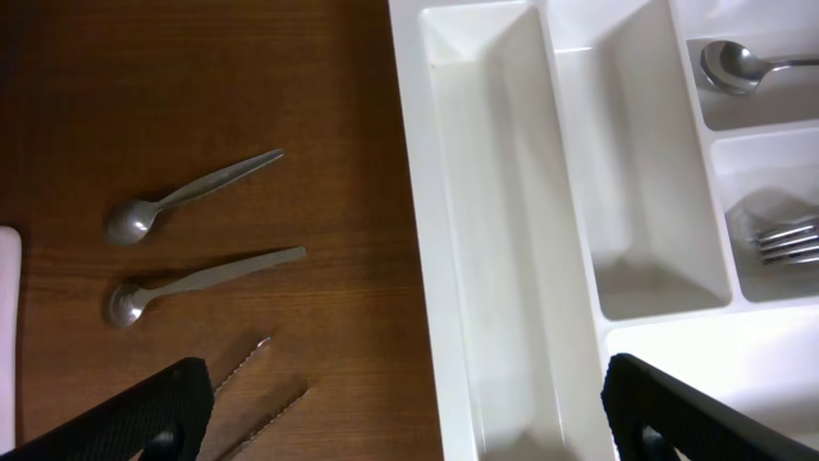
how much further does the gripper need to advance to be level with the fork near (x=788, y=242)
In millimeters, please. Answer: That'd be 178 millimeters.
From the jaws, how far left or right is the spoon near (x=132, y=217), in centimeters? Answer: Probably 18.1 centimeters to the left.
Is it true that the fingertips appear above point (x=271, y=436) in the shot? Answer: Yes.
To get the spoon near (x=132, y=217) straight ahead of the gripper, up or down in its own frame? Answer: You'd move down.
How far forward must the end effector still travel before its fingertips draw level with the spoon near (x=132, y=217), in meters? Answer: Close to 0.174 meters.
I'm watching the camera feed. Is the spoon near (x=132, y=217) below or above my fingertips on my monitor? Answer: In the picture, the spoon near (x=132, y=217) is above the fingertips.
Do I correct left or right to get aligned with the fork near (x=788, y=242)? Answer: That's right.
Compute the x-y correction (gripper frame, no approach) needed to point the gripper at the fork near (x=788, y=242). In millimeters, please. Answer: It's 258 millimeters to the right and 58 millimeters down.
